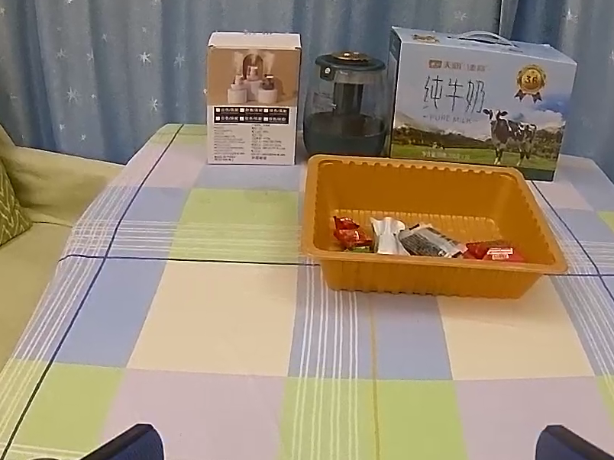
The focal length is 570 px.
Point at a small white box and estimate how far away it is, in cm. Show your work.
Pixel: (252, 68)
Endpoints: (206, 97), (298, 99)
Size in the image = sqrt((298 - 206)**2 + (99 - 97)**2) = 92 px
True size ~ 13.4 cm
Distance = focal length * true size / size in the image = 570 * 13.4 / 92 = 83.0 cm
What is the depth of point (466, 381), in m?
0.51
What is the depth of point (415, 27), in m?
1.03
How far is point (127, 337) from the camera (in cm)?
51.8
